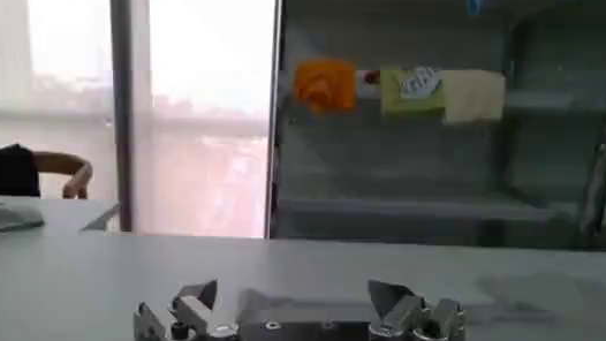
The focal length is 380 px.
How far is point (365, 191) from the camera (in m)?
1.33
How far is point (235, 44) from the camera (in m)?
1.65
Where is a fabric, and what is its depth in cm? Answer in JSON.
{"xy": [324, 75], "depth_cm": 111.2}
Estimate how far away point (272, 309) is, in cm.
45.1
